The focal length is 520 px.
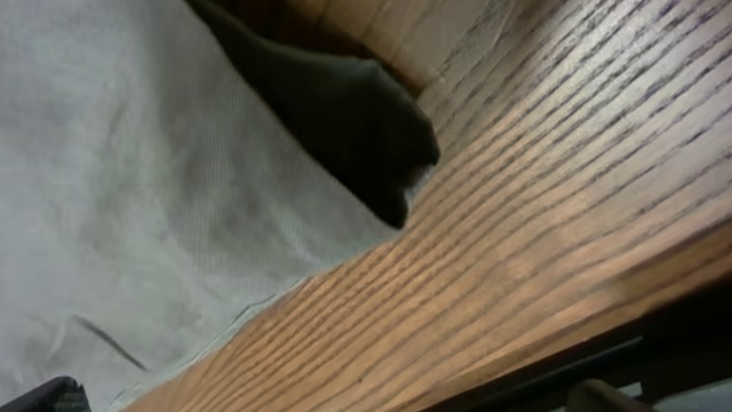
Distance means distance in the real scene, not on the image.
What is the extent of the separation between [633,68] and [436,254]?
72 millimetres

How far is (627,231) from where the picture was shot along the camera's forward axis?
13.8 cm

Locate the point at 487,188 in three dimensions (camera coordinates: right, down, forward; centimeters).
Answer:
(3.0, -0.4, 13.4)

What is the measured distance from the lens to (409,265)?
0.529 feet

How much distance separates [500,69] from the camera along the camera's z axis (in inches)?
4.38

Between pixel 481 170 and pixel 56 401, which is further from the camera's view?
pixel 481 170

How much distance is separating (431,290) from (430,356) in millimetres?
42

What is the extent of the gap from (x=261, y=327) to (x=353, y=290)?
5.1 centimetres

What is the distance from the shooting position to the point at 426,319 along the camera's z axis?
181 mm

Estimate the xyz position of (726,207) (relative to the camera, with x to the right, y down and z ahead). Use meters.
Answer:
(0.084, 0.000, 0.127)

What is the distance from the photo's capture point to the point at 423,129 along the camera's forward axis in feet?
0.386

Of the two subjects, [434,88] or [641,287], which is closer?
[434,88]

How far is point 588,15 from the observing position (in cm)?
10.1

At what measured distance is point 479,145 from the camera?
0.410 ft

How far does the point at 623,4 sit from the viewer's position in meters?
0.099

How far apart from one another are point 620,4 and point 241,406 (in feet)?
0.814

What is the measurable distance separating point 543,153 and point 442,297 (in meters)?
0.064

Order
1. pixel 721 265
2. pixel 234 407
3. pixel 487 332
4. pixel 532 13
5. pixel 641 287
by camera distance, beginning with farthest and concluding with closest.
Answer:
pixel 234 407 > pixel 487 332 > pixel 641 287 > pixel 721 265 > pixel 532 13

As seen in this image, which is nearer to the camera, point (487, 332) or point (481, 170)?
point (481, 170)

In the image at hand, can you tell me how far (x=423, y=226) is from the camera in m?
0.148

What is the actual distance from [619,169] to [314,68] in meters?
0.073

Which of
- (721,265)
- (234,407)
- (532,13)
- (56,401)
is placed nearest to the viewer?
(56,401)

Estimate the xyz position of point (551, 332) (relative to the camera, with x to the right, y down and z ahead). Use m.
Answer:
(0.060, 0.041, 0.174)
